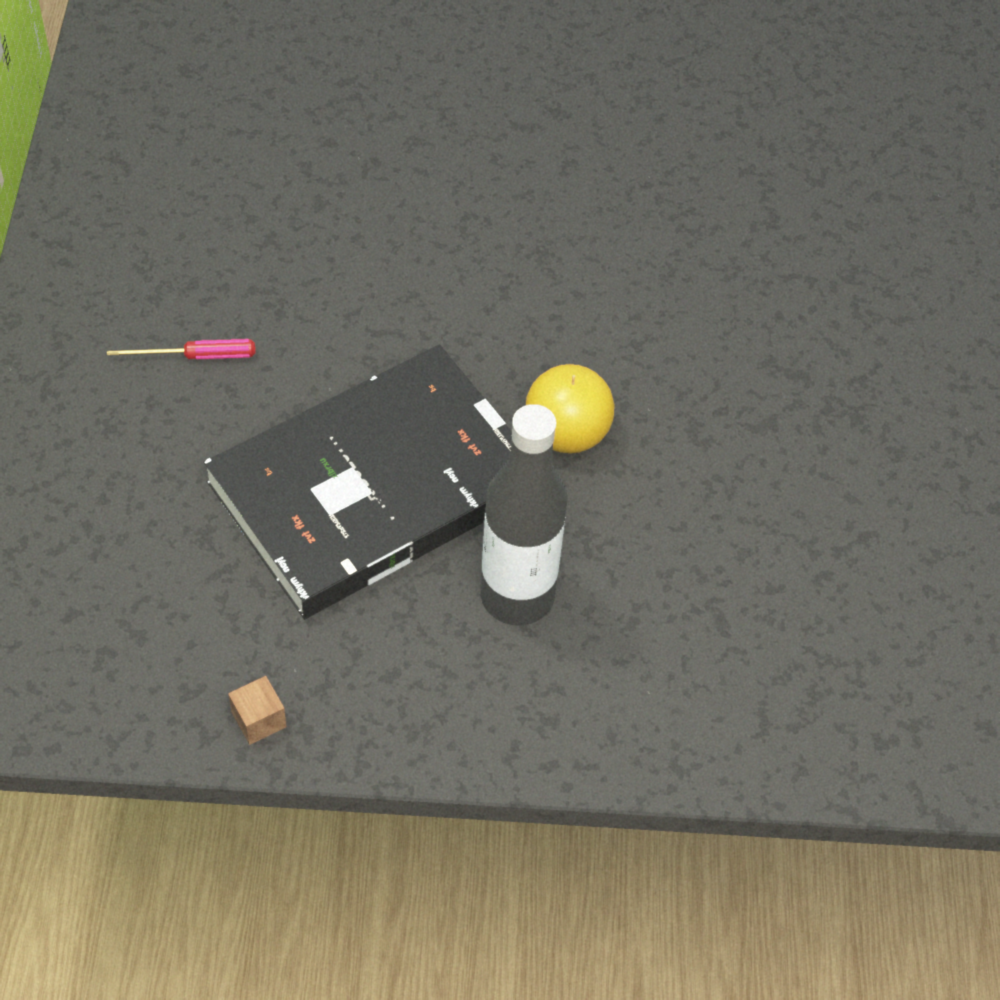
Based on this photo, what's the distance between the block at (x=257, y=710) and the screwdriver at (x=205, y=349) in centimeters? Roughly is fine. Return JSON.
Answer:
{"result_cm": 36}
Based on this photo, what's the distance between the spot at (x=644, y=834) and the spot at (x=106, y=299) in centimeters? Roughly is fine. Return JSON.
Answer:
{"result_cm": 87}
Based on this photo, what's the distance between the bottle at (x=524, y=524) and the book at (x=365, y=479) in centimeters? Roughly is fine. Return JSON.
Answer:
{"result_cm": 20}
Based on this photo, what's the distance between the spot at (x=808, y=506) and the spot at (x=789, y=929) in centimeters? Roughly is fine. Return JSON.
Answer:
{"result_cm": 67}
